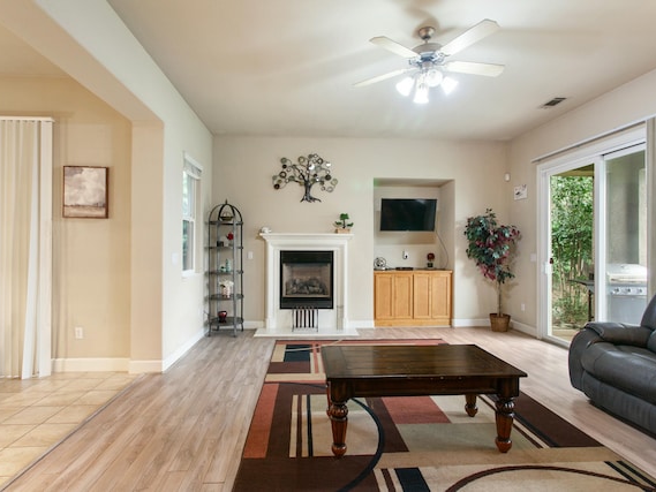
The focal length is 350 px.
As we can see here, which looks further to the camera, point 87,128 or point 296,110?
point 296,110

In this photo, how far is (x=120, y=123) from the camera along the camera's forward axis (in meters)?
3.50

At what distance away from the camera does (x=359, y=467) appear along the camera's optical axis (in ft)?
6.43

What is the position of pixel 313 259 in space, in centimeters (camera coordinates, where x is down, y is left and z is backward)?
(21, 24, -537)

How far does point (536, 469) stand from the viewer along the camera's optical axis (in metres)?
1.98

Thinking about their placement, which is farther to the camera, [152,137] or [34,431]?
[152,137]

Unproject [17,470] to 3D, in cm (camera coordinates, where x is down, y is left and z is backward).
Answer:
(126, 174, -191)

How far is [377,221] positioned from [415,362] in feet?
13.0

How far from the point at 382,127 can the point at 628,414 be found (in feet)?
13.2

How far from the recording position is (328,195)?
217 inches

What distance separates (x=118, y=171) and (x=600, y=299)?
546 cm

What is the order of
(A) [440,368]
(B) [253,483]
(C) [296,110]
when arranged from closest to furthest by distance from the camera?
(B) [253,483] < (A) [440,368] < (C) [296,110]

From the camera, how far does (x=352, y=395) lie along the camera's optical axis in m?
2.02

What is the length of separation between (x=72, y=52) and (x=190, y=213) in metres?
2.54

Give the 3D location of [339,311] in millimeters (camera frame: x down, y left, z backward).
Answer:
(1018, -171, -5413)

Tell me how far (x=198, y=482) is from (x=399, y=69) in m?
3.37

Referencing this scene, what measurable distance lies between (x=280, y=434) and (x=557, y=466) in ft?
5.36

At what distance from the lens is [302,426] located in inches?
94.6

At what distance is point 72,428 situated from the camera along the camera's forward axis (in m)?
2.37

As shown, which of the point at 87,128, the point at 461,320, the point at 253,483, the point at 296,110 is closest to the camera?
the point at 253,483

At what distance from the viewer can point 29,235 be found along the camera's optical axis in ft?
10.7

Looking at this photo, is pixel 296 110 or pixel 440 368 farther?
pixel 296 110

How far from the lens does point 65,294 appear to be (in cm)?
343
